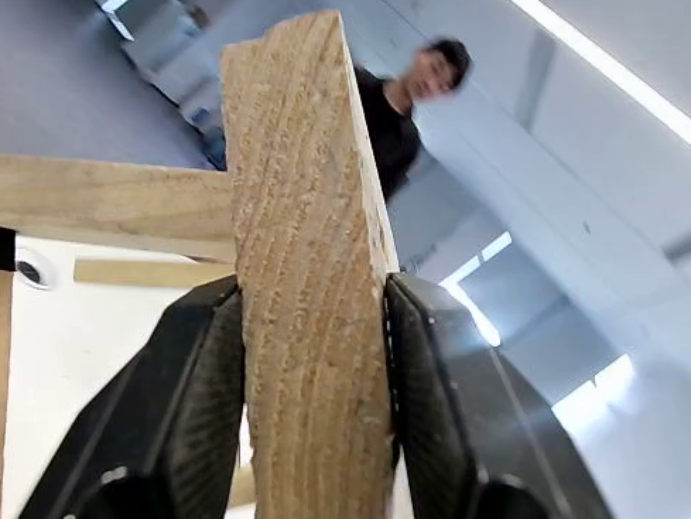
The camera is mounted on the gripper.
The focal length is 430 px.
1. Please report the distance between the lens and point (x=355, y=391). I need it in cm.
7.8 cm or so.
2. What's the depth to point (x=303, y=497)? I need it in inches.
3.0 in, roughly.
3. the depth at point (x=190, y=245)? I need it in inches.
Maybe 4.7 in.
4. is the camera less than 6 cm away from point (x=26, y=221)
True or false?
False
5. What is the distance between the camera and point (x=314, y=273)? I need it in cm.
Around 8.3 cm.
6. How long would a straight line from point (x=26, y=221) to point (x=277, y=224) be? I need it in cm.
Around 9.3 cm, point to point.
